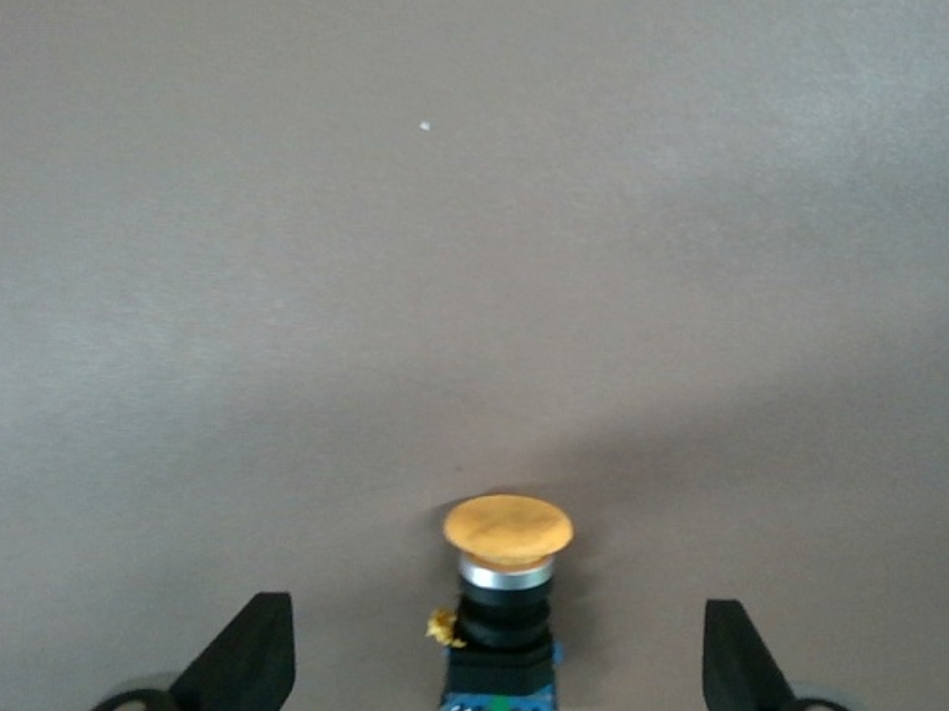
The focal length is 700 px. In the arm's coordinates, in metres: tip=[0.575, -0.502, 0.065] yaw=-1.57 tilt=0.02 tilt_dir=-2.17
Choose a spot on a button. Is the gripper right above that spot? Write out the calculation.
Button: pixel (502, 630)
Spot straight below the gripper: (505, 573)
Gap right in the image ≈ -0.001 m
Gap up in the image ≈ -0.019 m
Image right, in the arm's axes = (cos(yaw), sin(yaw)) = (cos(-1.57), sin(-1.57)) = (0.001, -1.000)
Image up, in the arm's axes = (-sin(yaw), cos(yaw)) = (1.000, 0.001)
Move = gap right × image right + gap up × image up = -0.001 × (0.001, -1.000) + (-0.019) × (1.000, 0.001) = (-0.019, 0.001) m
New position = tip + move = (0.575, -0.502) + (-0.019, 0.001) = (0.556, -0.501) m
Distance to move = √((-0.019)² + 0.001²) = 0.019 m
Lined up (within 0.02 m)? 0.019 < 0.02, so yes
